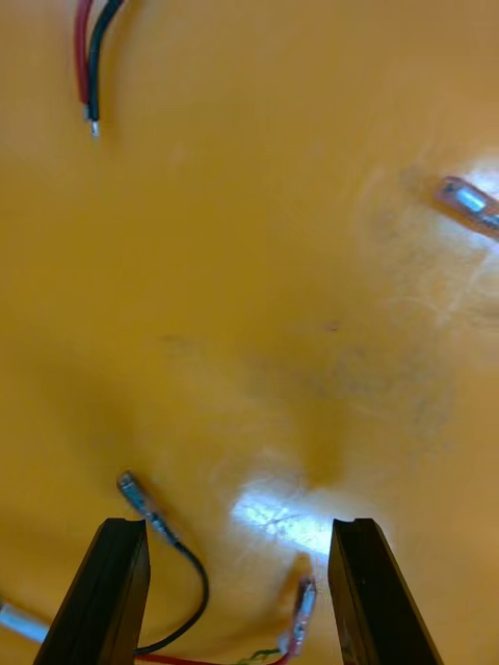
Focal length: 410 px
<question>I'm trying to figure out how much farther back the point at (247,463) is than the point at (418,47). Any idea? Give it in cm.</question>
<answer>3.1 cm</answer>
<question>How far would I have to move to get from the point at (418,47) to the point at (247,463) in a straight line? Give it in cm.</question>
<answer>10.0 cm</answer>
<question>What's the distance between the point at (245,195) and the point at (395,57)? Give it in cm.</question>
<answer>3.9 cm</answer>
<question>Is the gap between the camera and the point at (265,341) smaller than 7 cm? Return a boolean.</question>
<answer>false</answer>
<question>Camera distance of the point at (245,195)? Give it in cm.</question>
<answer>8.6 cm</answer>
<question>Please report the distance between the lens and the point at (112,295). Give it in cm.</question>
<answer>9.2 cm</answer>
